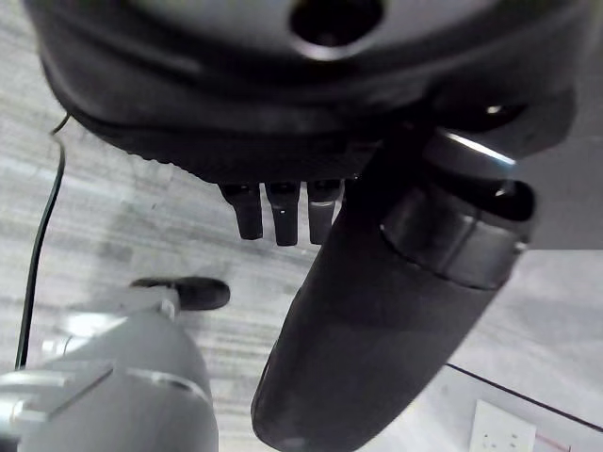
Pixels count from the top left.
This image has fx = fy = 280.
Seen from the camera, the surface at <192, 295> lies at a depth of 57.5cm.
Seen from the camera, the surface at <446, 67> lies at a depth of 4.3cm.
Seen from the camera, the surface at <9, 249> lies at a depth of 51.3cm.
Seen from the camera, the surface at <147, 255> lies at a depth of 58.8cm.
Seen from the camera, the surface at <535, 72> lies at a depth of 4.6cm.
Seen from the camera, the surface at <154, 384> lies at a depth of 17.6cm.
